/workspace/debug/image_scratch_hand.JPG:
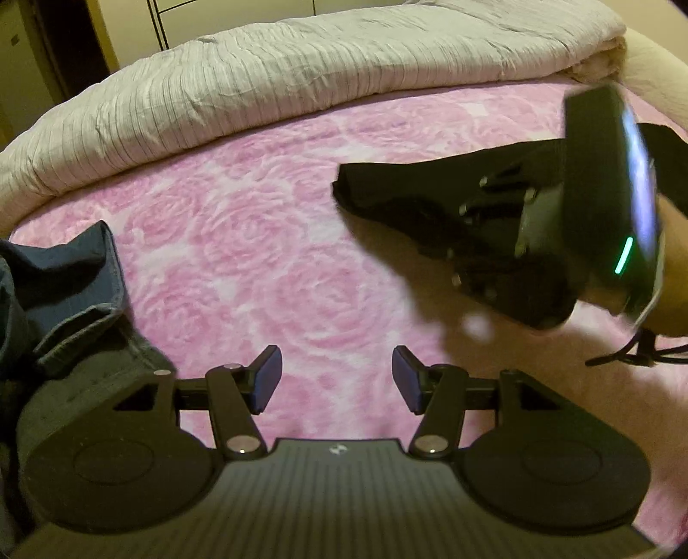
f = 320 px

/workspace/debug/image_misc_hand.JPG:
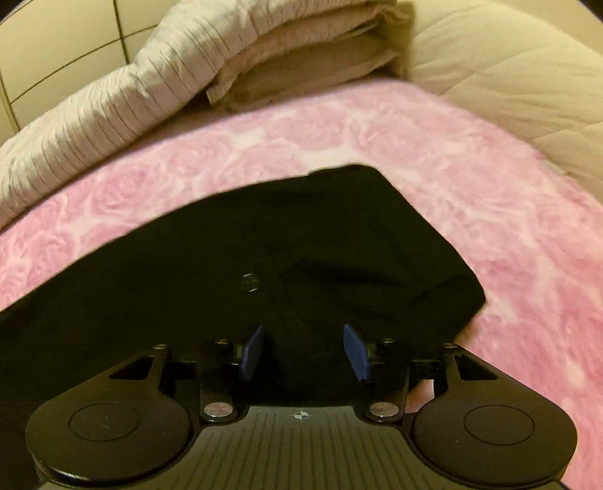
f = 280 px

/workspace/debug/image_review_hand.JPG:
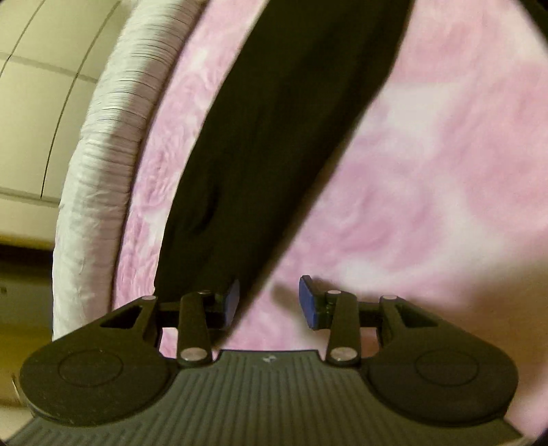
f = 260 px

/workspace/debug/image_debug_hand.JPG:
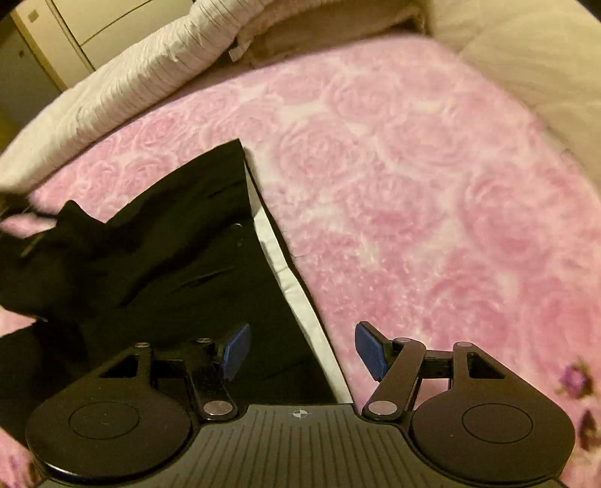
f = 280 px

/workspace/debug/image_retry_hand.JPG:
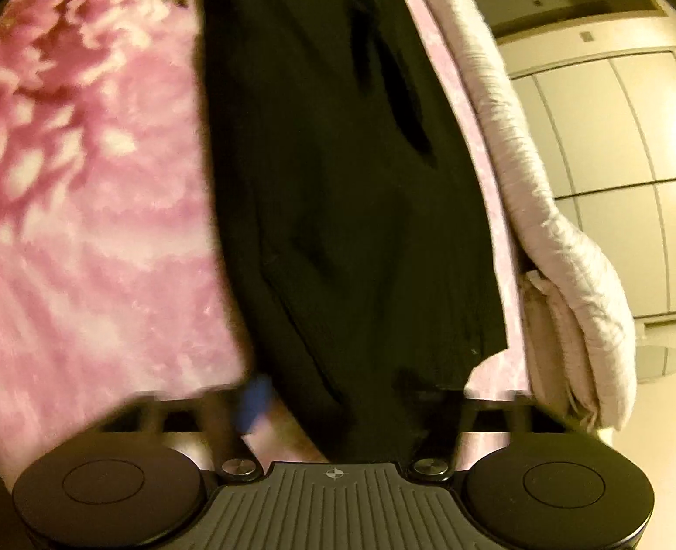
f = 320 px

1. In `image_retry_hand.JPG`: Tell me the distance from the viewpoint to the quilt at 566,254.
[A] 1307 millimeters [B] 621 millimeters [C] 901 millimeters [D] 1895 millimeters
B
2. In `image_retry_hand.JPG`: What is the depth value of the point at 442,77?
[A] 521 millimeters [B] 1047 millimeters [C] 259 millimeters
A
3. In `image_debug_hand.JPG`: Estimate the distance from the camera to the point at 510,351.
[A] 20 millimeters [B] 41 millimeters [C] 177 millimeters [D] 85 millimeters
C
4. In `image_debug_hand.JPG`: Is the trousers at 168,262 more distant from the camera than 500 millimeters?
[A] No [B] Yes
A
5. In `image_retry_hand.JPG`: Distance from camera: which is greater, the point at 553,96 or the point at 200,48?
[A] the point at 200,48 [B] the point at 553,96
B
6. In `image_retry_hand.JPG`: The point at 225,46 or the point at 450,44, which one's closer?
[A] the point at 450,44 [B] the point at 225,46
B
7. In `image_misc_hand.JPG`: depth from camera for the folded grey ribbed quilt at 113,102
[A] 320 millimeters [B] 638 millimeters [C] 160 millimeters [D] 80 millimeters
A
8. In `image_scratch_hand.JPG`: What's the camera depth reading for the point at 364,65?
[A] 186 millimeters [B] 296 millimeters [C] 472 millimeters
C
